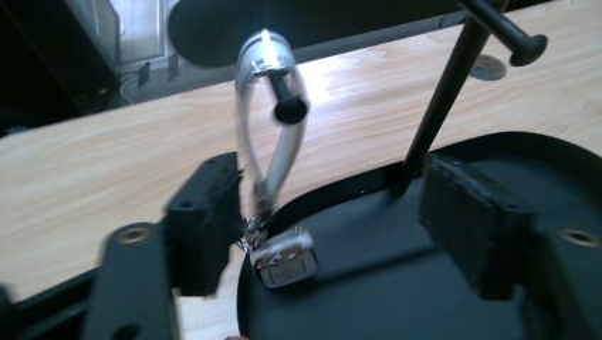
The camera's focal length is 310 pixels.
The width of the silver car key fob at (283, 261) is 3.8 cm.
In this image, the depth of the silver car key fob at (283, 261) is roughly 18.5 cm.
